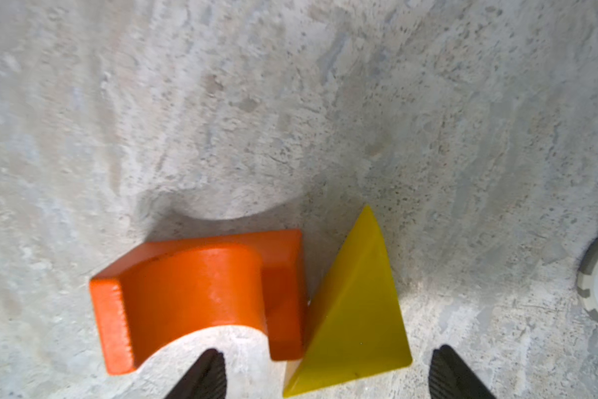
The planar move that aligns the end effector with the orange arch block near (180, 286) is 4.3 cm left and 1.2 cm up.
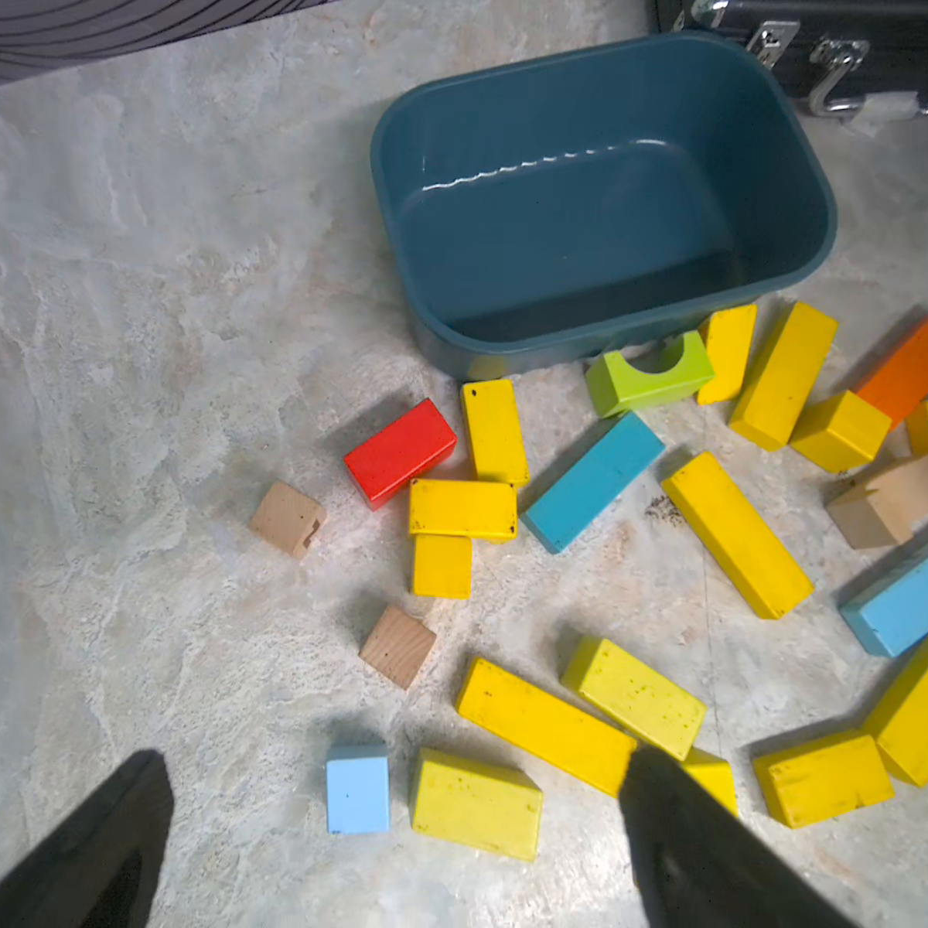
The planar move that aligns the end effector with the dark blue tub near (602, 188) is 14.0 cm right and 8.8 cm up.
